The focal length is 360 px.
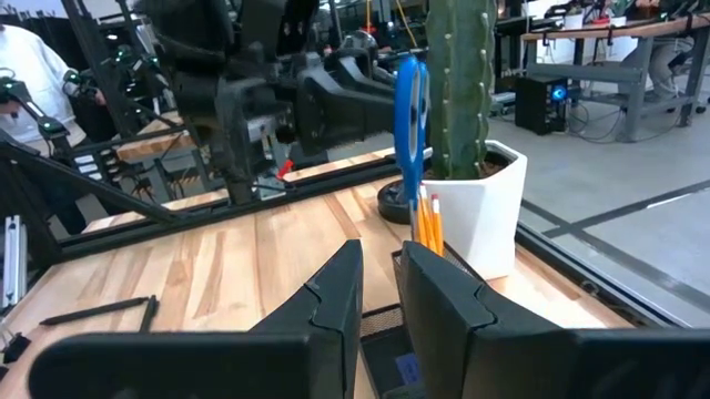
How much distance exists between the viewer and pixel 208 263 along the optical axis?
57.3cm

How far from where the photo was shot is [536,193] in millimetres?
2333

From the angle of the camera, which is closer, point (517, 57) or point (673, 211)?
point (673, 211)

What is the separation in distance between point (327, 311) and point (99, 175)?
6.330 ft

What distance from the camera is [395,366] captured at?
33.8 cm

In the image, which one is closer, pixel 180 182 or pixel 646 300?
pixel 646 300

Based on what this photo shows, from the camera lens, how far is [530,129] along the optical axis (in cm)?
341.8

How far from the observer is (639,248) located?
1.681 meters

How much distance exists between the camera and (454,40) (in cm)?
34.5

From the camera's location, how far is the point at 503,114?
3988mm

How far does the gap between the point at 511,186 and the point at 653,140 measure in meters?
3.269

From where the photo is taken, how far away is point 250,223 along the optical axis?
0.683 metres

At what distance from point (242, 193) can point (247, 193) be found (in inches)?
0.43

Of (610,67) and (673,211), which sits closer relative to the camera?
(673,211)

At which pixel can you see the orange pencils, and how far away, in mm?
(427, 222), 336 mm

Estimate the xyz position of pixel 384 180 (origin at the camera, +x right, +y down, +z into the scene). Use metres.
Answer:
(0.066, -0.034, 0.760)

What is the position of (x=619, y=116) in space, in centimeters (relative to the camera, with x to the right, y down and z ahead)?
(235.9, -70.4, 316.2)

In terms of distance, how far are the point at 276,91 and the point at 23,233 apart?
64.1 cm
